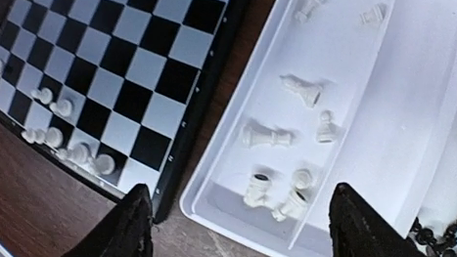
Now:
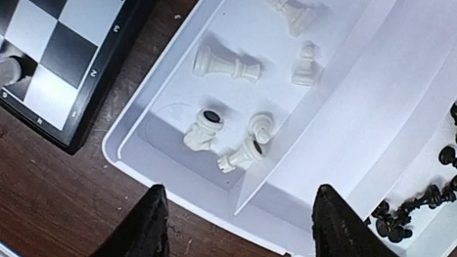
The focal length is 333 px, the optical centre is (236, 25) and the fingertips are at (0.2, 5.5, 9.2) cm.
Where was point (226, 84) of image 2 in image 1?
[268, 152]
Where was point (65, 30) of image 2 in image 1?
[146, 131]
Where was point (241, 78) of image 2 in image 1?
[277, 145]
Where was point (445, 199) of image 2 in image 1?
out of view
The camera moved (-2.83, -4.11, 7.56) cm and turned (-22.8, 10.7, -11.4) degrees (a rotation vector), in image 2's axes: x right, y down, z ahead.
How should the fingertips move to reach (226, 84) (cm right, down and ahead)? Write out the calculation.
Same point in image 1: (268, 152)
Lens distortion: too large to triangulate
Estimated depth: about 20.5 cm
Right of the camera = (x - centre x) * depth / focal length = (226 - 236) * 20.5 / 333 = -0.6 cm
Down from the camera = (y - centre y) * depth / focal length = (84 - 25) * 20.5 / 333 = 3.6 cm
Offset = (right, down, depth) - fingertips = (-0.6, 3.6, 20.5) - (0.2, 5.5, 9.2) = (-0.8, -1.9, 11.3) cm
Is that point where the fingertips would close? no
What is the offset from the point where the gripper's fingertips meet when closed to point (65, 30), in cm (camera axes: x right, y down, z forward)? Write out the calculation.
Same point in image 1: (146, 131)
Lens distortion: too large to triangulate
Estimated depth: about 18.4 cm
Right of the camera: about -10.4 cm
Down from the camera: about 0.3 cm
Offset = (right, down, depth) - fingertips = (-10.4, 0.3, 18.4) - (0.2, 5.5, 9.2) = (-10.6, -5.2, 9.2) cm
Is that point where the fingertips would close? no
